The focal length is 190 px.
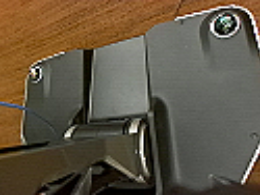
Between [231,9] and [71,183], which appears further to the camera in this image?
[231,9]

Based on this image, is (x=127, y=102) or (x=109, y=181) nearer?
(x=109, y=181)

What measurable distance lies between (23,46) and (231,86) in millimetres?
897

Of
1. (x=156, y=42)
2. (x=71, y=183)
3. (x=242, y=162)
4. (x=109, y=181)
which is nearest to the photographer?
(x=71, y=183)

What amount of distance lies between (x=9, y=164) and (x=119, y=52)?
44.1 cm

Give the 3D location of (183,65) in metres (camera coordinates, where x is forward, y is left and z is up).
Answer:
(0.424, -0.120, 0.072)

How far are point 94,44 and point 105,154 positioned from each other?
584 millimetres

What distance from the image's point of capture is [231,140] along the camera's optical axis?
36.6 centimetres

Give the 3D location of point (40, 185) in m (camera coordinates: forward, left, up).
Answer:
(0.167, 0.081, -0.080)

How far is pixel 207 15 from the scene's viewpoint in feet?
1.410

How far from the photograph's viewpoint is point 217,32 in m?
0.406

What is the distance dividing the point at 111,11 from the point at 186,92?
0.578 m

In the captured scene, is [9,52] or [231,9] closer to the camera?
[231,9]

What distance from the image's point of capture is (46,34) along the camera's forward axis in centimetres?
88.0

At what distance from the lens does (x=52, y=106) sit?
21.31 inches

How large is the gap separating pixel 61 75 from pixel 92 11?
448mm

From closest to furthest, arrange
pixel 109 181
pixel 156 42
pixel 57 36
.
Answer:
pixel 109 181
pixel 156 42
pixel 57 36

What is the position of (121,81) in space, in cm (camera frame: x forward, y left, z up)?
(50.8, 2.3, 4.2)

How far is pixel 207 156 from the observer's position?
376 millimetres

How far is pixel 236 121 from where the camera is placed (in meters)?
0.369

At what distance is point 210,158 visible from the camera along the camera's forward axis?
37.3 centimetres

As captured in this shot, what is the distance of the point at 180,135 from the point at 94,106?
241 mm

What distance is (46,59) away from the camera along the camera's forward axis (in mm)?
588
